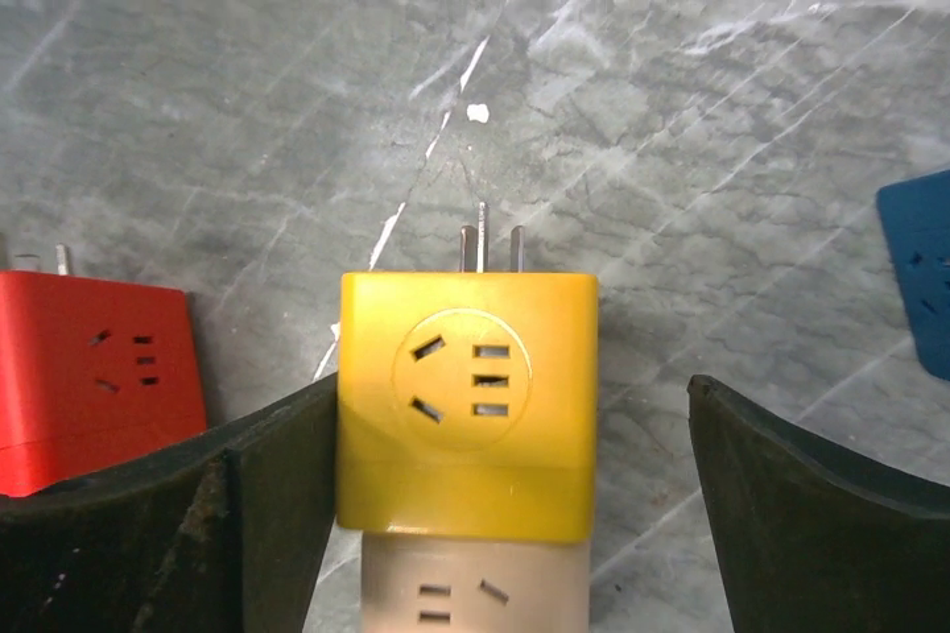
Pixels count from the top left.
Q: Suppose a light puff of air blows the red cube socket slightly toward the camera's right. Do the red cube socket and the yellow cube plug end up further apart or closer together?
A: closer together
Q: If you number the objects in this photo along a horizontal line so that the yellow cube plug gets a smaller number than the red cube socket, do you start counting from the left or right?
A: right
